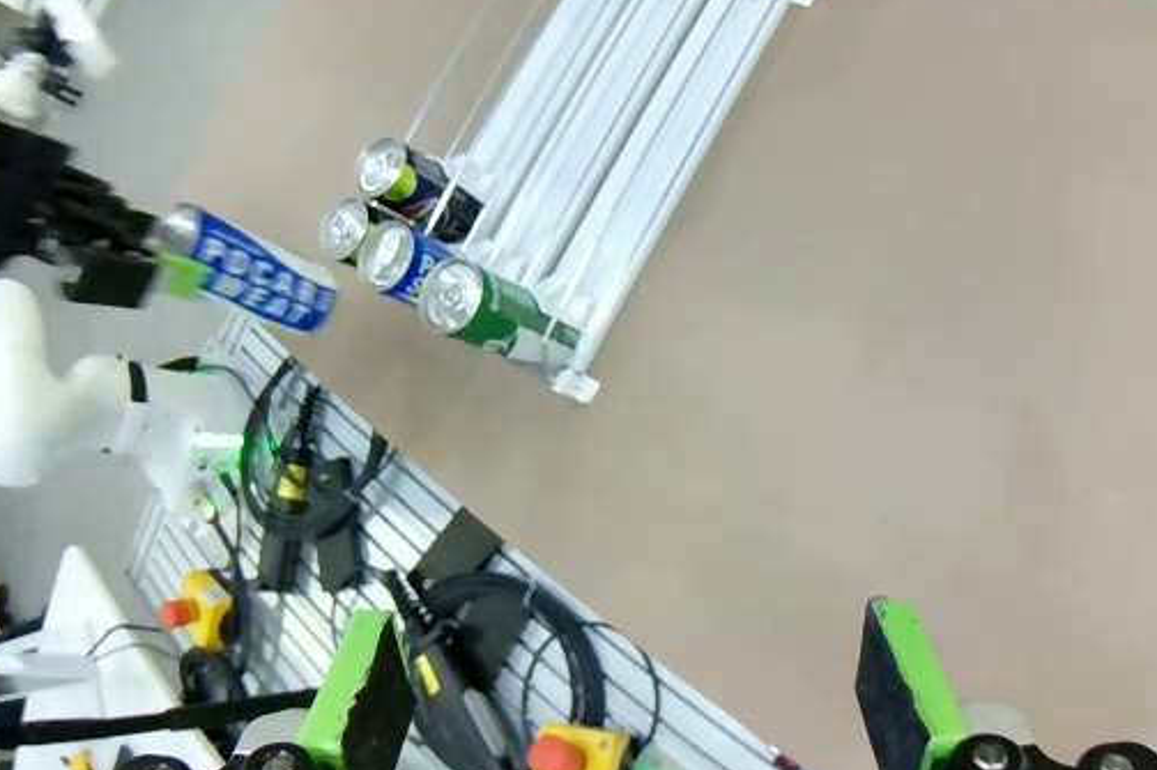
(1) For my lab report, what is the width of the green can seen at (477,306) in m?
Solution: The real width of the green can seen at (477,306) is roughly 0.047 meters.
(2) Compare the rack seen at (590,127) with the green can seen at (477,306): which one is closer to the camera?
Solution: Between the rack seen at (590,127) and the green can seen at (477,306), the one that comes first in depth is the green can.
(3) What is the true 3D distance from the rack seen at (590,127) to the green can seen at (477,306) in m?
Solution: The segment joining the rack seen at (590,127) and the green can seen at (477,306) has a length of 0.234 meters.
